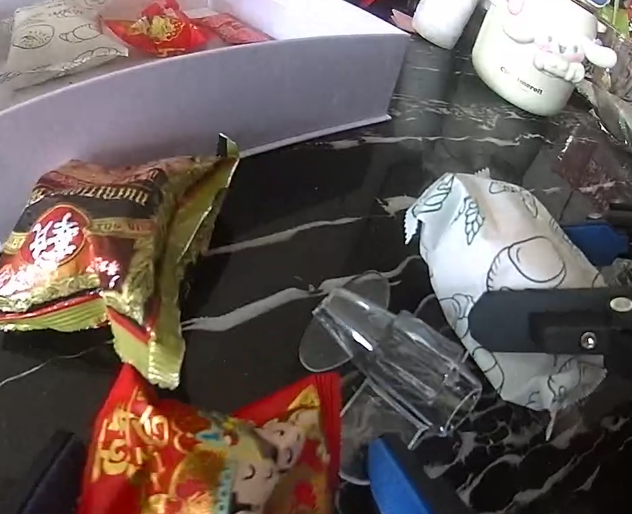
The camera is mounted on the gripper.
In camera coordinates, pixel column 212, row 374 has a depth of 126 mm.
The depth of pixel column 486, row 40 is 311 mm.
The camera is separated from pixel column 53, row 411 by 105 mm.
